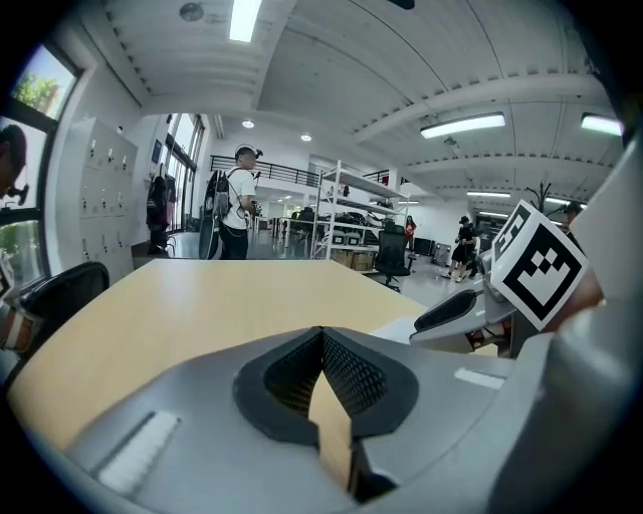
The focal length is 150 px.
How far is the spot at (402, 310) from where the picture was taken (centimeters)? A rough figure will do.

39 centimeters

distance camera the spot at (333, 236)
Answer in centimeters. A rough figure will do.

243 centimeters

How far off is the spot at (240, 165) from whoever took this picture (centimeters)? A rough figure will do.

128 centimeters

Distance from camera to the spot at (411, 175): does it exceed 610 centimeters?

no

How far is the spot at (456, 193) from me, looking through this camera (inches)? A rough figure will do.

145 inches

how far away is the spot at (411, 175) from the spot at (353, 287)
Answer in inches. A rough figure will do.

174 inches

